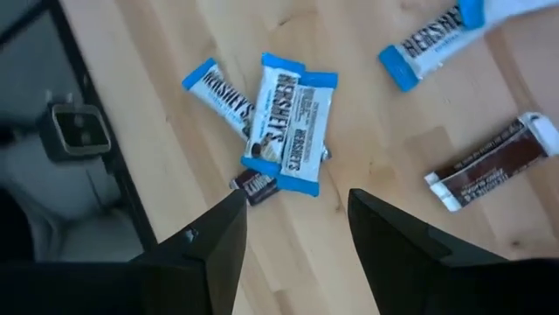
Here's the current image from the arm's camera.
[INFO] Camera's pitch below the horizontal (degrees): 72 deg
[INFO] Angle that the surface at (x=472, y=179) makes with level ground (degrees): 6 deg
